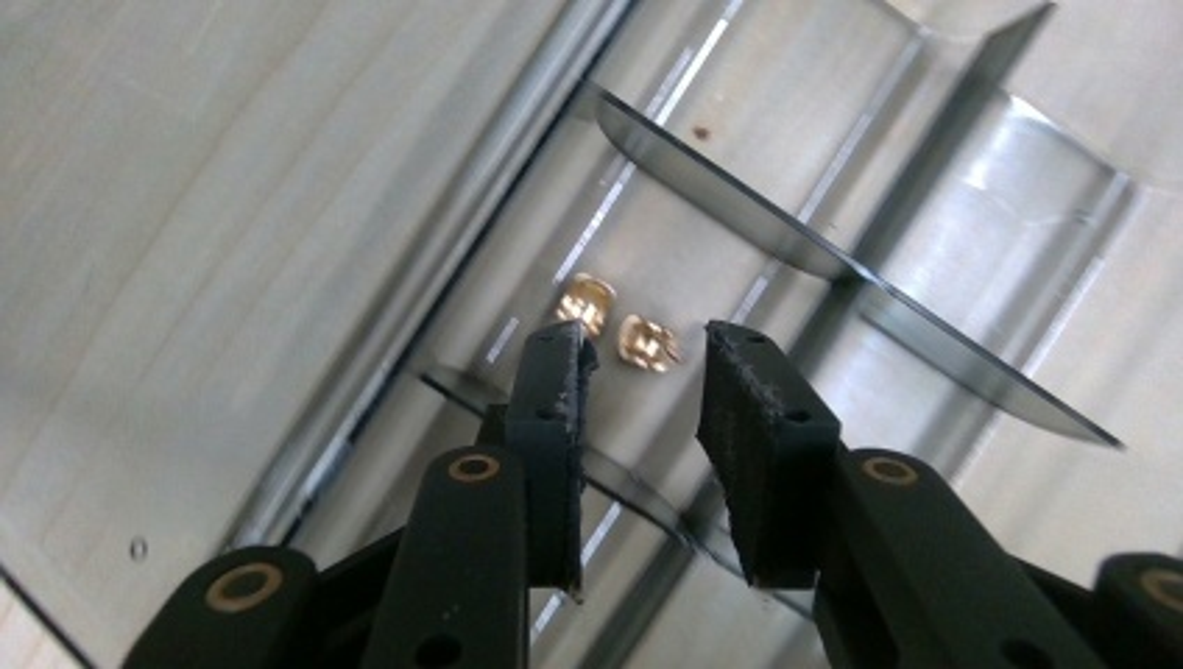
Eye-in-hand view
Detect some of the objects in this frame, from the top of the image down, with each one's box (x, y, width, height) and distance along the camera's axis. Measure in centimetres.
small brass fitting: [555, 273, 62, 64], 13.3 cm
small brass fitting: [617, 315, 64, 59], 13.3 cm

